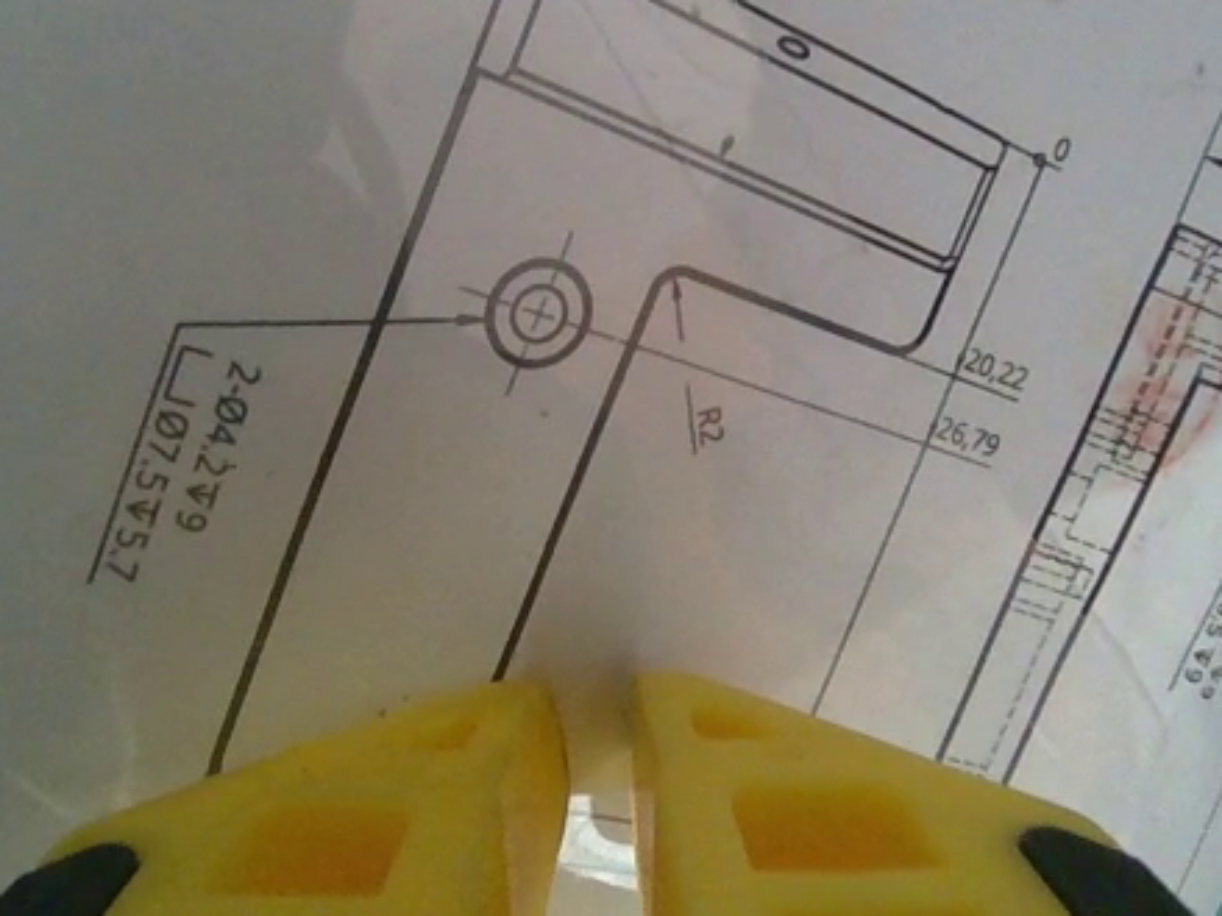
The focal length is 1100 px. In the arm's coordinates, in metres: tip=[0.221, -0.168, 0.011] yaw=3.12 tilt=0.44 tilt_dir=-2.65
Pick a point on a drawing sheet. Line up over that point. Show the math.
Drawing sheet: at (371, 179)
Going straight down, the gripper lands at: (573, 723)
Error right in the picture ≈ -0.015 m
Error up in the picture ≈ 0.048 m
Picture right, in the arm's axes = (cos(yaw), sin(yaw)) = (cos(3.12), sin(3.12)) = (-1.000, 0.022)
Picture up, in the arm's axes = (-sin(yaw), cos(yaw)) = (-0.022, -1.000)
Move = error right × picture right + error up × picture up = -0.015 × (-1.000, 0.022) + 0.048 × (-0.022, -1.000) = (0.014, -0.048) m
Goal = tip + move = (0.221, -0.168) + (0.014, -0.048) = (0.235, -0.216) m
Distance to move = √(0.014² + (-0.048)²) = 0.050 m
Lined up already (within 0.02 m)? 0.050 ≥ 0.02, so no
